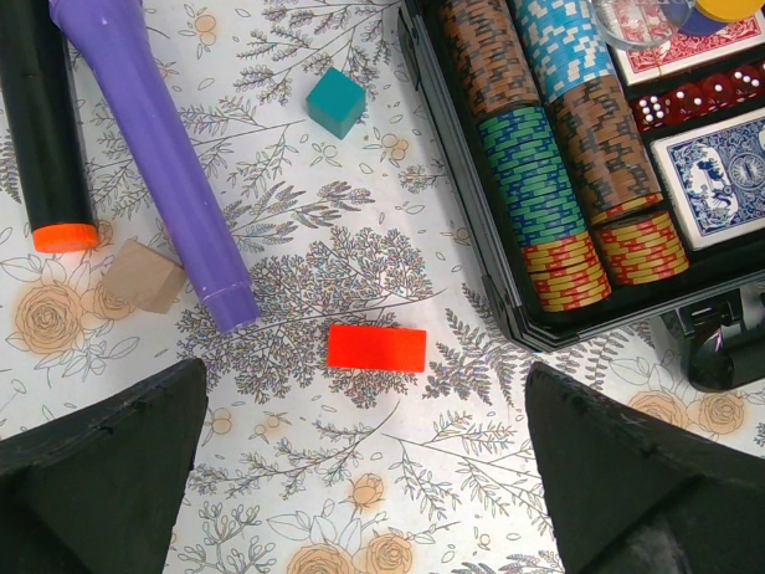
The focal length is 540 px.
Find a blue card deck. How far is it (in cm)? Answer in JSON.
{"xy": [740, 167], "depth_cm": 29.9}
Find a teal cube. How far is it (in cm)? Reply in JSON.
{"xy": [338, 96], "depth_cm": 30.1}
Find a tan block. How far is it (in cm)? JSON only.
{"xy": [144, 278], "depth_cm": 28.6}
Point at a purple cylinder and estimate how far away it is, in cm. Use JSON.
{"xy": [101, 24], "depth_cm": 28.5}
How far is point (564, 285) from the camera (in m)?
0.273
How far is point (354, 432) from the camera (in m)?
0.311
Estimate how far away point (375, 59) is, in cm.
32.9
